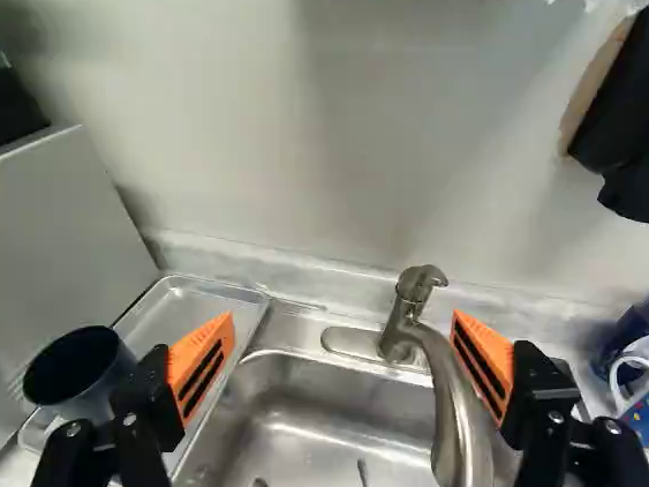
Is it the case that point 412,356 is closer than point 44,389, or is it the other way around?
point 44,389

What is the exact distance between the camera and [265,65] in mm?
354

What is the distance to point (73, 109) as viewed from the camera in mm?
465

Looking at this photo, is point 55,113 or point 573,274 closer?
point 573,274

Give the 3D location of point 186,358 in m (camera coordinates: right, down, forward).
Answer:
(-0.066, 0.055, 0.133)

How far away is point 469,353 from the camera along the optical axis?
148mm

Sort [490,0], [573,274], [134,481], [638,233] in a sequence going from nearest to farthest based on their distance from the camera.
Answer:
[134,481], [490,0], [638,233], [573,274]

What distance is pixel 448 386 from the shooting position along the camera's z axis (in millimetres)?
236

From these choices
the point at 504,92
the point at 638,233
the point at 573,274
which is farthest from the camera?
the point at 573,274

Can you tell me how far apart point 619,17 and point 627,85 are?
0.219 feet

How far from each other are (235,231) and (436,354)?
0.416m

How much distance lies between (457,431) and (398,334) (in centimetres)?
18.0

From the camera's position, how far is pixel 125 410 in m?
0.103

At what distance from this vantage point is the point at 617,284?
0.410 m

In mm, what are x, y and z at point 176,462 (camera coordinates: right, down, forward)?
(-190, 282, 349)

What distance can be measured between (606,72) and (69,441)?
0.489 m

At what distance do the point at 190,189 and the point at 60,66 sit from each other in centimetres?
24.0

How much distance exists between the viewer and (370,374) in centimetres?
45.0

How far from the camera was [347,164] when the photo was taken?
404mm

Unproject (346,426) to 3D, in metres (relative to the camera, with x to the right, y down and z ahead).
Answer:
(0.044, 0.370, 0.537)

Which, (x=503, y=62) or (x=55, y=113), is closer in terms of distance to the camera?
(x=503, y=62)

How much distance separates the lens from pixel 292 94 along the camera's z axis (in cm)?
36.7

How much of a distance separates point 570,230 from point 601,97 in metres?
0.183
